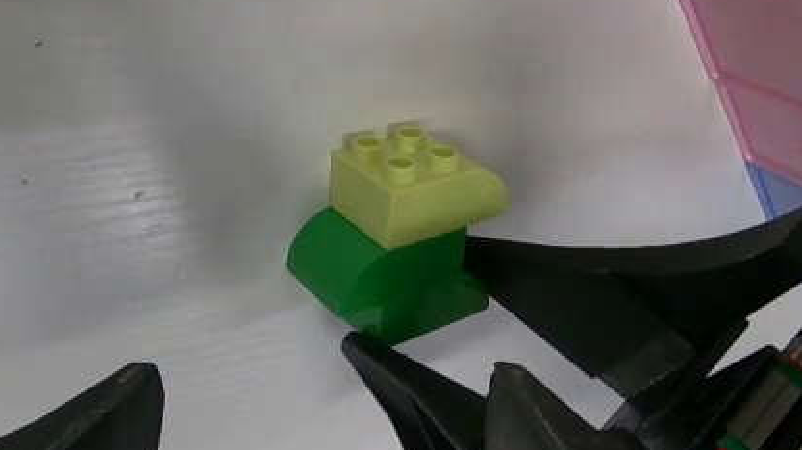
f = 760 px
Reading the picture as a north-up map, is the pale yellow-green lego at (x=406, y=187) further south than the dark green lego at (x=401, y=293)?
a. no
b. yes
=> a
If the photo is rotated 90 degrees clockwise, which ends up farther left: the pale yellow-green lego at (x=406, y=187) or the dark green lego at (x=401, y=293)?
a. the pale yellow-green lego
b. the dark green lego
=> b
